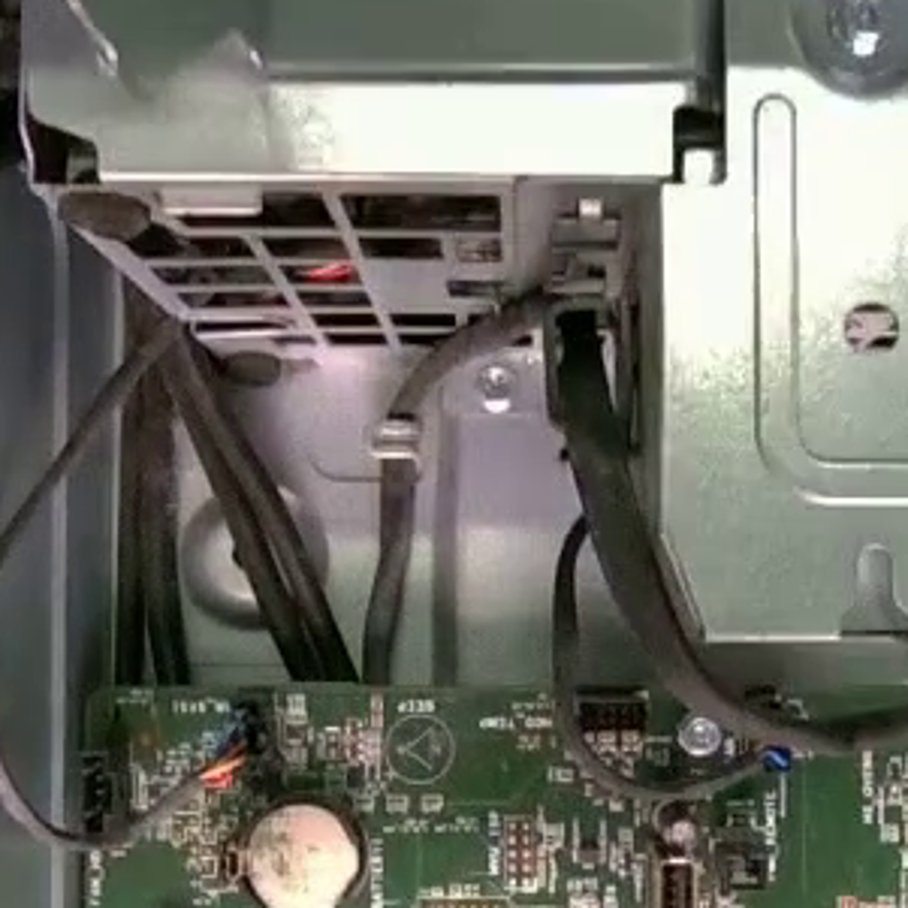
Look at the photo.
The physical width of the coin battery comes out to 2 centimetres.
The distance from the camera to the grey metal drive cage is 14 centimetres.
The distance separating the coin battery located at (306, 846) and the grey metal drive cage located at (867, 312) is roughly 13 centimetres.
